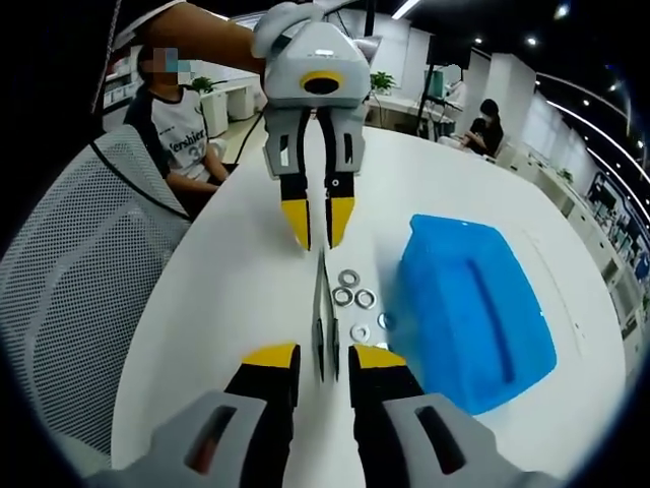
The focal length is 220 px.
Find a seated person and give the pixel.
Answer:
(188, 126)

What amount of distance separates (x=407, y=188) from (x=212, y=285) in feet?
1.026

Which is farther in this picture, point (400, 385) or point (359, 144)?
point (359, 144)

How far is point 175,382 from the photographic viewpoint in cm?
10.6

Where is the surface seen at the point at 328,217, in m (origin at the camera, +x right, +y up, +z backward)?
(0.001, 0.028, -0.186)

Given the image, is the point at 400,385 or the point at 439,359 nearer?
the point at 400,385

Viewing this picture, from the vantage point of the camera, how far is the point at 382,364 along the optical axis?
82 mm

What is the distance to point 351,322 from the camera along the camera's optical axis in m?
0.162

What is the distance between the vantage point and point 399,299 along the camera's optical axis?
18.0cm

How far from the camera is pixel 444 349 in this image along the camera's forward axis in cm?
11.3

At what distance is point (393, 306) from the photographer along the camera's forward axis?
6.89 inches

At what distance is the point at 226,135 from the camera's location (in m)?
2.733

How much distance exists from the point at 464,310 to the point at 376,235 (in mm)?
126

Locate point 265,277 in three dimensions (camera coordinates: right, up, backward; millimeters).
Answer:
(-55, -25, -185)

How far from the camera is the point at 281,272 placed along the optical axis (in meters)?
0.190

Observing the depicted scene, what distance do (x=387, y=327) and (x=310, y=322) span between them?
2.44 inches

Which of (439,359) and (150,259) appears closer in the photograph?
(439,359)

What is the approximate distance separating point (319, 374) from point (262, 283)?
0.091 m
